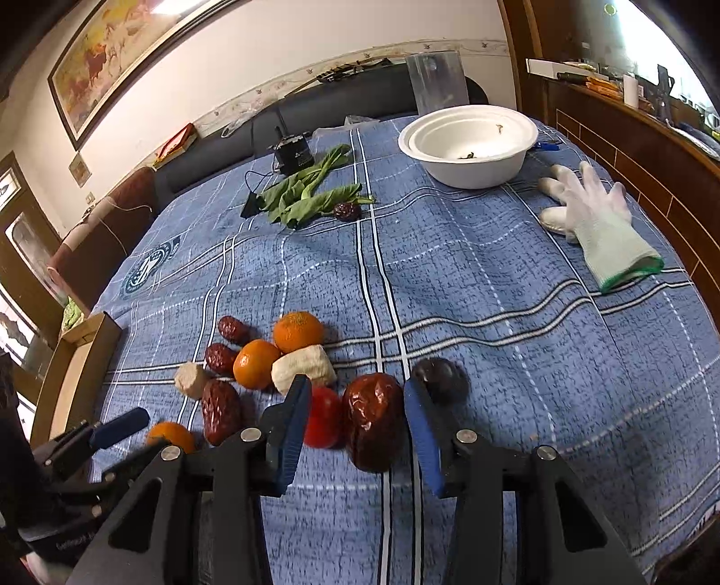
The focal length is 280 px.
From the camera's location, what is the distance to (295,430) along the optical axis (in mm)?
86

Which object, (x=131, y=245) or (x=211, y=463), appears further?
(x=131, y=245)

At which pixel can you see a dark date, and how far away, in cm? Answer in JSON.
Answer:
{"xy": [439, 378], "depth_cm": 12.5}

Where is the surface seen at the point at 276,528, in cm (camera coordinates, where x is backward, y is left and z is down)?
(-10.5, 4.1, 11.2)

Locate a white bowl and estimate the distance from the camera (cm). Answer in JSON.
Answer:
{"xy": [468, 144], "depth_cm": 26.4}

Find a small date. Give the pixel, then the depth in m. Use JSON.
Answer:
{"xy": [347, 211], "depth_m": 0.249}

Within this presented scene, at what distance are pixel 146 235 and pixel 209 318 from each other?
49.3 centimetres

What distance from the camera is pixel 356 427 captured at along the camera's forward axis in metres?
0.113

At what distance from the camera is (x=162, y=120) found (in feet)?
3.609

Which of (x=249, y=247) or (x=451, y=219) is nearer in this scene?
(x=451, y=219)

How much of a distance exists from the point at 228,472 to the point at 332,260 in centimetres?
17.0

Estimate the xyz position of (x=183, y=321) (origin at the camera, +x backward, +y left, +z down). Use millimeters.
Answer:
(-236, 170, 10)

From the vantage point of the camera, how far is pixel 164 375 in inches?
7.97

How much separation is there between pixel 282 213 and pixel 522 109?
121.5 cm

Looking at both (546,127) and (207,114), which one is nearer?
(546,127)

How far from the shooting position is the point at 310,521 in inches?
4.20

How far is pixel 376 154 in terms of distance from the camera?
0.360m

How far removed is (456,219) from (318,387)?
16.9 cm

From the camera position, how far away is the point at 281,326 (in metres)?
0.165

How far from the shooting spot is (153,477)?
1.95 inches

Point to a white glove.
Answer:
(594,221)

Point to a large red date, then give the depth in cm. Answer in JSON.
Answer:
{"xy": [374, 421], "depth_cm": 11.2}

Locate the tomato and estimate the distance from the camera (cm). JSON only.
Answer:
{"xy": [322, 423], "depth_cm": 12.1}
